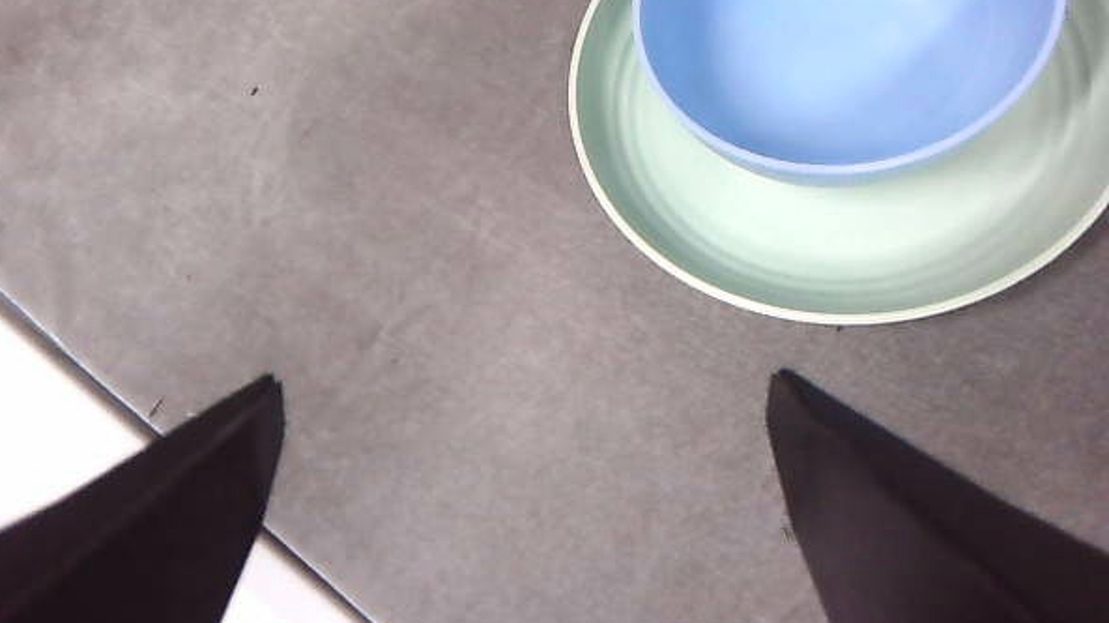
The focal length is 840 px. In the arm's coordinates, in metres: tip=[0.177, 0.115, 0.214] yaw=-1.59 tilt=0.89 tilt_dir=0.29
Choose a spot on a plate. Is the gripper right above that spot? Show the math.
Plate: at (919, 242)
Going straight down, the gripper lands at: (722, 530)
Offset right in the image ≈ 0.078 m
Offset up in the image ≈ 0.094 m
Image right, in the arm's axes = (cos(yaw), sin(yaw)) = (cos(-1.59), sin(-1.59)) = (-0.019, -1.000)
Image up, in the arm's axes = (-sin(yaw), cos(yaw)) = (1.000, -0.019)
Move = offset right × image right + offset up × image up = 0.078 × (-0.019, -1.000) + 0.094 × (1.000, -0.019) = (0.093, -0.080) m
Target = tip + move = (0.177, 0.115) + (0.093, -0.080) = (0.270, 0.035) m
Length of the move = √(0.093² + (-0.080)²) = 0.123 m
Lined up (within 0.02 m)? 0.123 ≥ 0.02, so no
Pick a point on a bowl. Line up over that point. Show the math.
Bowl: at (849, 2)
Going straight down, the gripper lands at: (722, 530)
Offset right in the image ≈ 0.071 m
Offset up in the image ≈ 0.197 m
Image right, in the arm's axes = (cos(yaw), sin(yaw)) = (cos(-1.59), sin(-1.59)) = (-0.019, -1.000)
Image up, in the arm's axes = (-sin(yaw), cos(yaw)) = (1.000, -0.019)
Move = offset right × image right + offset up × image up = 0.071 × (-0.019, -1.000) + 0.197 × (1.000, -0.019) = (0.196, -0.075) m
Target = tip + move = (0.177, 0.115) + (0.196, -0.075) = (0.373, 0.040) m
Length of the move = √(0.196² + (-0.075)²) = 0.210 m
Already lined up (within 0.02 m)? 0.210 ≥ 0.02, so no
